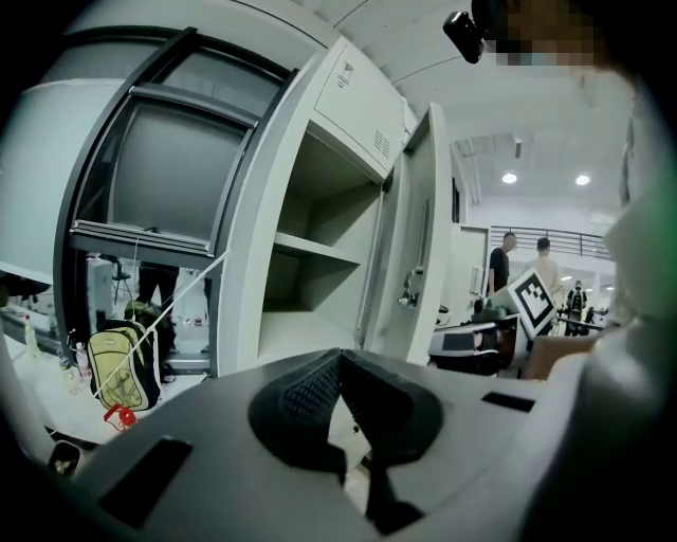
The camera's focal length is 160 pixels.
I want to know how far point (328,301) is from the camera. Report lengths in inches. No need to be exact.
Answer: 20 inches.
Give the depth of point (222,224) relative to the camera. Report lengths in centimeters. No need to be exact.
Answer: 68 centimeters.
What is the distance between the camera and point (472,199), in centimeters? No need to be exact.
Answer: 511 centimeters.
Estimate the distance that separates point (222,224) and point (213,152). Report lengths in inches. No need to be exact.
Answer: 17 inches.
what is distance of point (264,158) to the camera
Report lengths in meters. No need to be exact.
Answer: 0.24 meters.
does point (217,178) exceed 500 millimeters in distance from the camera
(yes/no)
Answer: Yes.
